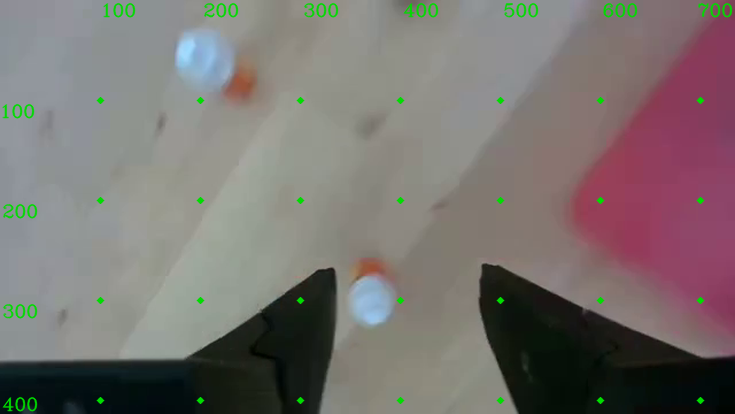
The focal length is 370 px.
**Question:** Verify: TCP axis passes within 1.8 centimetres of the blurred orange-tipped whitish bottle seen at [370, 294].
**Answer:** nope

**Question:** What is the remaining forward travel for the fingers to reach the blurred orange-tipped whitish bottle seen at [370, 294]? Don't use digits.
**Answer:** three centimetres

